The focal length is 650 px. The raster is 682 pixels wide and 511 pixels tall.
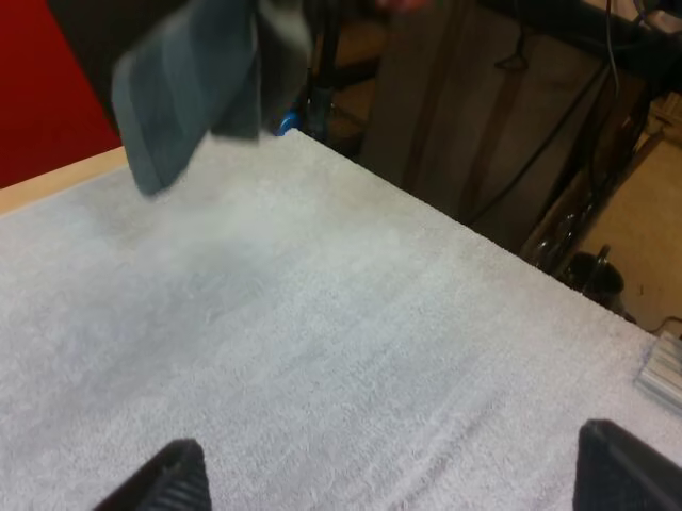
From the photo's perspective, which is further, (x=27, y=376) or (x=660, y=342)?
(x=660, y=342)

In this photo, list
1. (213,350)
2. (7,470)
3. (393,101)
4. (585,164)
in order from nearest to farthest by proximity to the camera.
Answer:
(7,470) < (213,350) < (585,164) < (393,101)

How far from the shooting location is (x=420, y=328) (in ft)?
1.719

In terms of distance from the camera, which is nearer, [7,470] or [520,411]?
[7,470]

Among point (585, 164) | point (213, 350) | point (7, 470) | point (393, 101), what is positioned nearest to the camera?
point (7, 470)

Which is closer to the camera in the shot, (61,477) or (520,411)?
(61,477)

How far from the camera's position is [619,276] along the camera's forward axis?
150.7cm

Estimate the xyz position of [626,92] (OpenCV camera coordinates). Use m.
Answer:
(0.436, -0.283, 1.056)

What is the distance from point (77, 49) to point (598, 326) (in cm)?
80.2

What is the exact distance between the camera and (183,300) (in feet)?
1.582

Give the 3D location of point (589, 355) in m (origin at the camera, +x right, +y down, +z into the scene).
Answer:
(0.196, 0.074, 0.547)

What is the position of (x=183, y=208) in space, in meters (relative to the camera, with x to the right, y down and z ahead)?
(-0.147, -0.051, 0.556)

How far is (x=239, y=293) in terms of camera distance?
502 mm

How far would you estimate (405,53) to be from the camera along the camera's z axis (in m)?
1.322

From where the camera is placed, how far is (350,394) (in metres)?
0.460

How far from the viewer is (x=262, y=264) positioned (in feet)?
1.740

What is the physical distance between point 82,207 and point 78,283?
0.281ft

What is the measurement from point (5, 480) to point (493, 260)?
42.8 centimetres

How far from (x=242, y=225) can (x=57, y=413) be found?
222mm

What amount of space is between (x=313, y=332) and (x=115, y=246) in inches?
6.58

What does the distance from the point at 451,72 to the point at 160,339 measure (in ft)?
3.235

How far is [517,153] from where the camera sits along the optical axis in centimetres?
129.4

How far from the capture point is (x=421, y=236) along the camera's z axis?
609 millimetres
